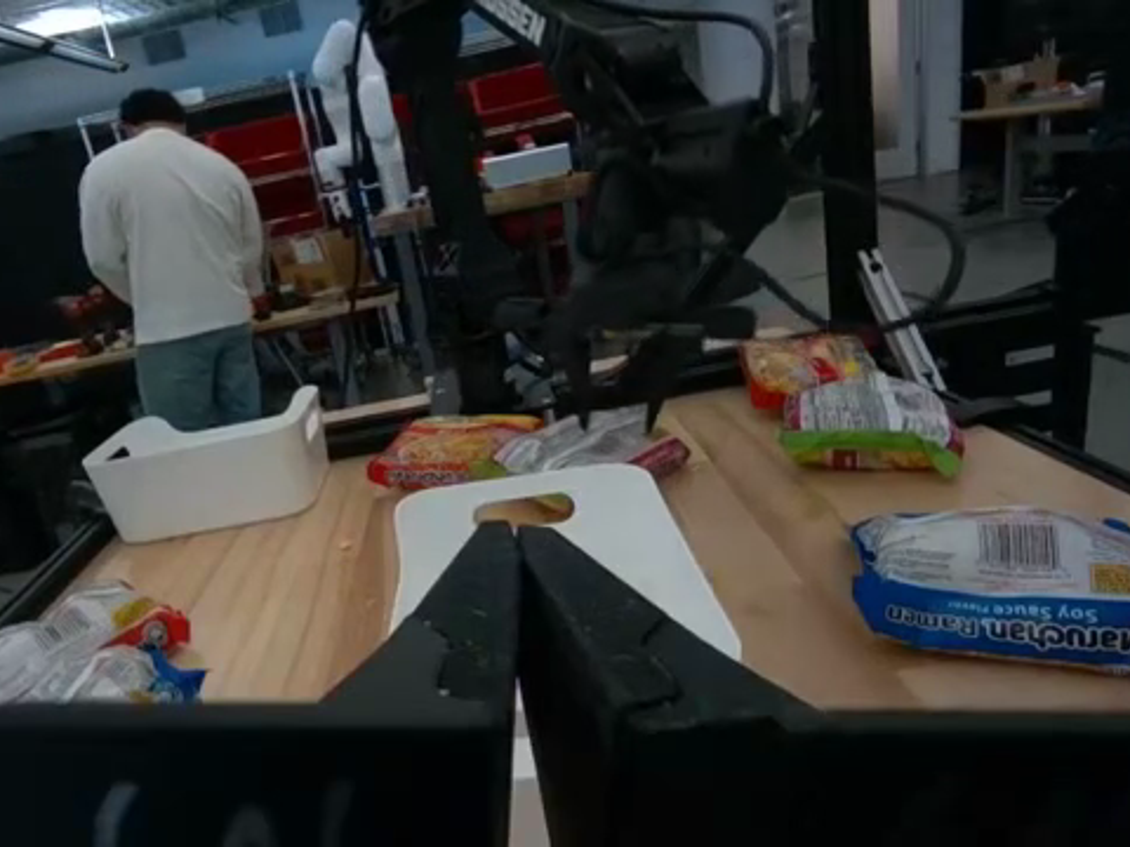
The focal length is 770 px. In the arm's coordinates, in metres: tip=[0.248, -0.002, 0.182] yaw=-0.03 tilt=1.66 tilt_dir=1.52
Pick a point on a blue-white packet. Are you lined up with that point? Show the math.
Blue-white packet: pixel (1022, 587)
Spot straight below the gripper: below the image
Gap right in the image ≈ 0.217 m
Gap up in the image ≈ 0.204 m
Image right, in the arm's axes = (cos(yaw), sin(yaw)) = (cos(-0.03), sin(-0.03)) = (1.000, -0.030)
Image up, in the arm's axes = (-sin(yaw), cos(yaw)) = (0.030, 1.000)
Move = gap right · image right + gap up · image up = 0.217 · (1.000, -0.030) + 0.204 · (0.030, 1.000) = (0.223, 0.197) m
New position = tip + move = (0.248, -0.002) + (0.223, 0.197) = (0.471, 0.195) m
Length of the move = √(0.223² + 0.197²) = 0.298 m
Lined up (within 0.02 m)? 0.298 ≥ 0.02, so no
